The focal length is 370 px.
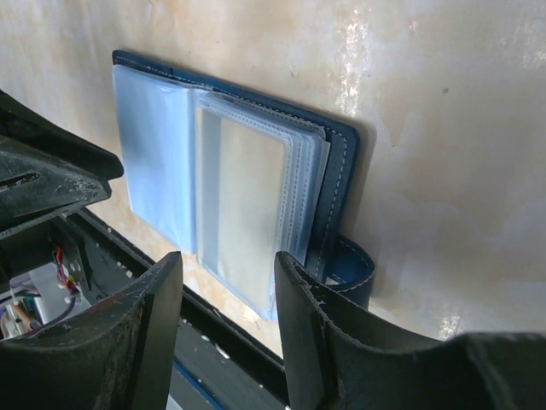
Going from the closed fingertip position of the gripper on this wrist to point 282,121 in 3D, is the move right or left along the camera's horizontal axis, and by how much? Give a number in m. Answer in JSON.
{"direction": "right", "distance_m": 0.021}

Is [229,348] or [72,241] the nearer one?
[229,348]

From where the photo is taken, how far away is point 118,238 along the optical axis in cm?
32.6

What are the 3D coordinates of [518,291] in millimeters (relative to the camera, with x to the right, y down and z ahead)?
(68, 24, 109)

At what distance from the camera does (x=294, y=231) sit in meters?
0.146

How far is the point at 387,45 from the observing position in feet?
0.359

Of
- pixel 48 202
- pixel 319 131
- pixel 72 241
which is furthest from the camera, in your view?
pixel 72 241

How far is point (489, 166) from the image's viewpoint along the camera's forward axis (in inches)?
4.06

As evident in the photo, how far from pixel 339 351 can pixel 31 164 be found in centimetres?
17.3

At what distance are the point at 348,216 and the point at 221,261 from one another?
7.6 cm

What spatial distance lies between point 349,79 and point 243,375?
195 millimetres

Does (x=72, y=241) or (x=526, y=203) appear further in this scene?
(x=72, y=241)

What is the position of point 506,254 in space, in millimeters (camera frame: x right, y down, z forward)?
(64, 14, 108)

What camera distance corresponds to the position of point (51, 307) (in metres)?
0.668

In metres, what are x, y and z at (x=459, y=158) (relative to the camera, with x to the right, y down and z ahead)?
(0.051, -0.013, 0.107)

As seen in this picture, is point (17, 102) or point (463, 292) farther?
point (17, 102)

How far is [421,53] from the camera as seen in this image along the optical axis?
0.104 m

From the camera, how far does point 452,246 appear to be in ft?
0.384

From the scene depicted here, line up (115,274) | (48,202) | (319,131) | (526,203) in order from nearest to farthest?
(526,203) < (319,131) < (48,202) < (115,274)

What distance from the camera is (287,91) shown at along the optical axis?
5.43 inches

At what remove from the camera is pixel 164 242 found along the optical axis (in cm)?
25.3

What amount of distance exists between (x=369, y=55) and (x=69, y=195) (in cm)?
15.6

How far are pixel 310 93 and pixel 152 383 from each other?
0.103m

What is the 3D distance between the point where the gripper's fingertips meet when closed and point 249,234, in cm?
2.0

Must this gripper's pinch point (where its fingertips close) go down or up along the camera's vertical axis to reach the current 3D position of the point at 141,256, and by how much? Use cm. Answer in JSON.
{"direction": "down", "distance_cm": 2.2}

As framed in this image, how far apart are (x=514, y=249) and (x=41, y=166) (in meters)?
0.193

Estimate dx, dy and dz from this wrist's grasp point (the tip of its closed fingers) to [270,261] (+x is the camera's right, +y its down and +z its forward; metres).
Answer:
(0.017, 0.003, 0.013)
